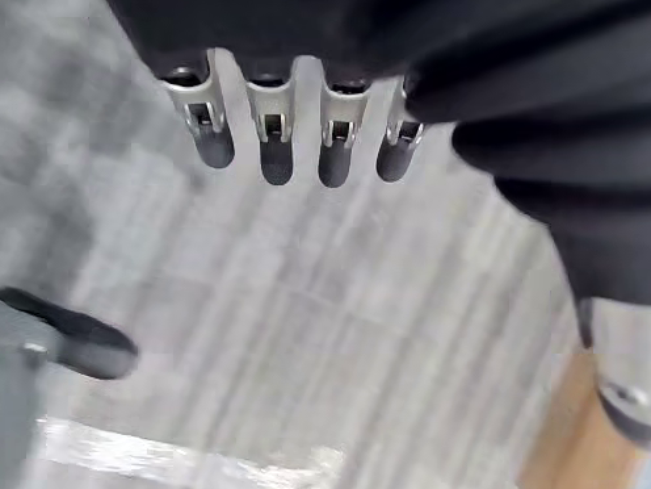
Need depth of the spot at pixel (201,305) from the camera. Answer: Close to 56 cm.
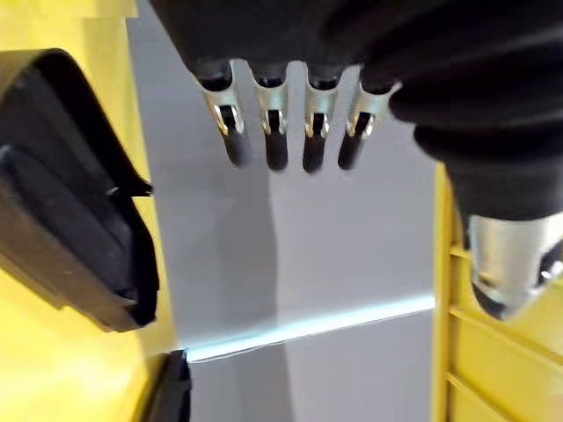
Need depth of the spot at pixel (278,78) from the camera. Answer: Close to 13 cm.
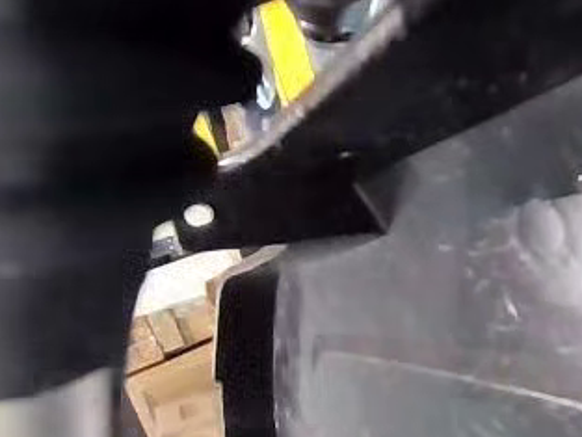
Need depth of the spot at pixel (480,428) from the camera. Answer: Close to 13 cm.
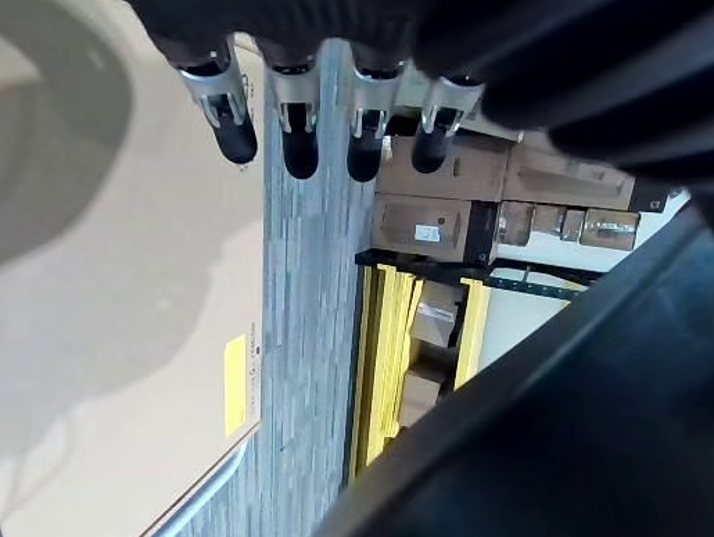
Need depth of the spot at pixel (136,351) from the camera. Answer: Close to 32 cm.
